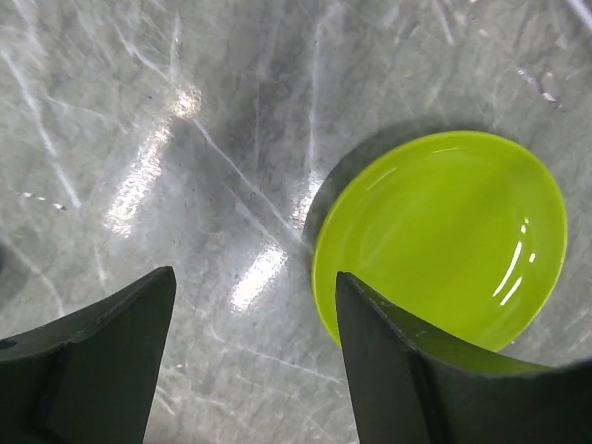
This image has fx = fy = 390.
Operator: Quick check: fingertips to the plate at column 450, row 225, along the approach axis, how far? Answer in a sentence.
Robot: Moving straight along its axis, the tool tip reaches the level of the plate after 6.9 cm.
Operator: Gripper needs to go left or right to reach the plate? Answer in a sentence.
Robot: To reach the plate, the hand has to go right.
